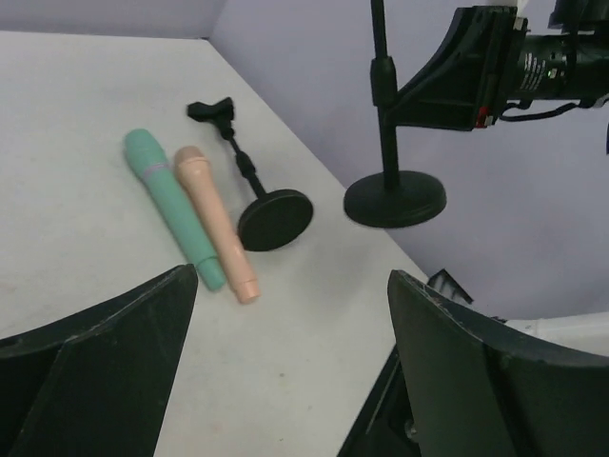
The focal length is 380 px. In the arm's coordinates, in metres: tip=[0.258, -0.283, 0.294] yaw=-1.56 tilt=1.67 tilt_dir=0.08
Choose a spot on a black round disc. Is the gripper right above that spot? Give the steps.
Black round disc: pixel (417, 200)
Going straight down, the gripper lands at: (114, 448)
Offset right in the image ≈ 0.161 m
Offset up in the image ≈ 0.195 m
Image right, in the arm's axes = (cos(yaw), sin(yaw)) = (cos(-1.56), sin(-1.56)) = (0.011, -1.000)
Image up, in the arm's axes = (-sin(yaw), cos(yaw)) = (1.000, 0.011)
Move = offset right * image right + offset up * image up = 0.161 * (0.011, -1.000) + 0.195 * (1.000, 0.011) = (0.197, -0.159) m
New position = tip + move = (0.258, -0.283) + (0.197, -0.159) = (0.455, -0.442) m
Length of the move = sqrt(0.197^2 + (-0.159)^2) = 0.253 m
Lined up (within 0.02 m)? 0.253 >= 0.02, so no
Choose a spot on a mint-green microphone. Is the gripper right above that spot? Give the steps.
Mint-green microphone: pixel (145, 154)
Going straight down, the gripper lands at: (114, 448)
Offset right in the image ≈ -0.090 m, ignoring height (the point only appears right of the landing spot because of the viewpoint)
Offset up in the image ≈ 0.308 m
Image right, in the arm's axes = (cos(yaw), sin(yaw)) = (cos(-1.56), sin(-1.56)) = (0.011, -1.000)
Image up, in the arm's axes = (-sin(yaw), cos(yaw)) = (1.000, 0.011)
Move = offset right * image right + offset up * image up = -0.090 * (0.011, -1.000) + 0.308 * (1.000, 0.011) = (0.307, 0.093) m
New position = tip + move = (0.258, -0.283) + (0.307, 0.093) = (0.565, -0.190) m
Length of the move = sqrt(0.307^2 + 0.093^2) = 0.321 m
Lined up (within 0.02 m)? 0.321 >= 0.02, so no
